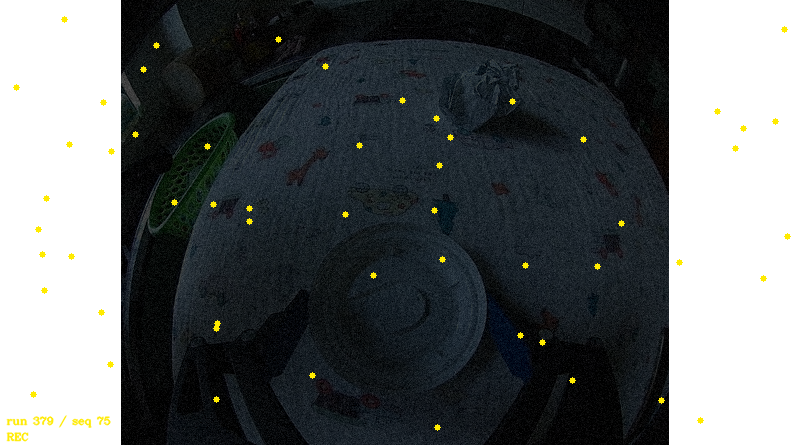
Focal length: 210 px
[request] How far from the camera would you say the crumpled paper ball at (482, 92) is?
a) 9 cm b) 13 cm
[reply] b
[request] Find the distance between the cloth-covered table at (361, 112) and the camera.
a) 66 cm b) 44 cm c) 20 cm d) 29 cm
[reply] c
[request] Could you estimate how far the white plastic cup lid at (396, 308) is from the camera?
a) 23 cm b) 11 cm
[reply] b
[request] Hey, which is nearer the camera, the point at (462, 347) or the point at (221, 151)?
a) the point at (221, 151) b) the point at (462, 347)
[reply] b
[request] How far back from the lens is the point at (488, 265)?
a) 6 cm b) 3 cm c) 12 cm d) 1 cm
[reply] c
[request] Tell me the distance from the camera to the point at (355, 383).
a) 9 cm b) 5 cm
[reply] a
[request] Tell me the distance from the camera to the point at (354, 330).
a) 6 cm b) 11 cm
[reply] b
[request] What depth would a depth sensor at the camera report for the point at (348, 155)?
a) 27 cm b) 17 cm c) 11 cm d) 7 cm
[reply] b
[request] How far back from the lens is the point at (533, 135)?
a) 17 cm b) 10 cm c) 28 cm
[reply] a
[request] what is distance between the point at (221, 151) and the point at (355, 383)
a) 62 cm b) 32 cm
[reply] b
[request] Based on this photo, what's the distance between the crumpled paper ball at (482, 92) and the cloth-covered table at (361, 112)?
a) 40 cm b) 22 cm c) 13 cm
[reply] c
